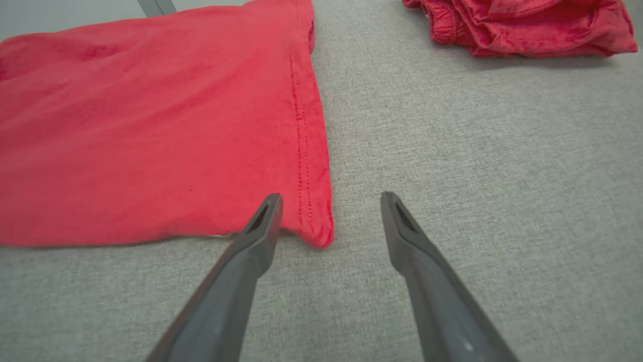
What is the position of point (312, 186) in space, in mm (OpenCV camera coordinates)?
(-4, 3, 133)

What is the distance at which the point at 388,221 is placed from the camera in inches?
3.76

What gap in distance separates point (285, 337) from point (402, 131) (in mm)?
128

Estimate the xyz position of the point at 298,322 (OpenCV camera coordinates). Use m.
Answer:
(-0.009, 0.062, 0.107)

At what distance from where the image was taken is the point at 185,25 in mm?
251

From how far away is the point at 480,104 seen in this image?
16.6cm

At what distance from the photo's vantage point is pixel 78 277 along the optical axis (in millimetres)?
122

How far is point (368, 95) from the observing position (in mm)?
176

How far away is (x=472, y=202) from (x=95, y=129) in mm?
245

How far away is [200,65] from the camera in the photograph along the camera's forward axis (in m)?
0.204

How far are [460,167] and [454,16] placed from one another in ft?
0.435

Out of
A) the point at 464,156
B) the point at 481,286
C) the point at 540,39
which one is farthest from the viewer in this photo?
the point at 540,39

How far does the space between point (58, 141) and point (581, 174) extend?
33.1cm

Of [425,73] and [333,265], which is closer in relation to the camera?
[333,265]

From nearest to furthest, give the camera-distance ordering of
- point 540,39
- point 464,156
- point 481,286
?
point 481,286
point 464,156
point 540,39

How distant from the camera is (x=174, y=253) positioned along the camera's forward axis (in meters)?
0.125

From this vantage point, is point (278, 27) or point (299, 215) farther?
point (278, 27)

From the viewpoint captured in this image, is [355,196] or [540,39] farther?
[540,39]

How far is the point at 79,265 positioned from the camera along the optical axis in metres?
0.125

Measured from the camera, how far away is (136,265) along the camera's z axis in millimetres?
123

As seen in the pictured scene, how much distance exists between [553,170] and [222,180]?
0.615 feet

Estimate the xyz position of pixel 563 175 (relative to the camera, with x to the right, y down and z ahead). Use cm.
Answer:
(13.6, -0.3, 13.4)

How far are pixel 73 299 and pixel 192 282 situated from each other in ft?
0.205
